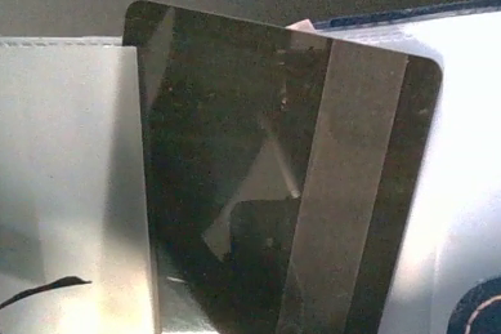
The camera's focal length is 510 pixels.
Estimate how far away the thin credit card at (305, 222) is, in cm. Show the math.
True size ≈ 4.9 cm
Endpoints: (147, 189), (400, 243)
Apparent size = √((400 − 147)² + (243 − 189)²) = 259 px
Depth = focal length × true size / apparent size = 510 × 4.9 / 259 = 9.6 cm
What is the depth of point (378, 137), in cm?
9.0
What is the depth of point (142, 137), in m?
0.093
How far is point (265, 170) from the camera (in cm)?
9.4
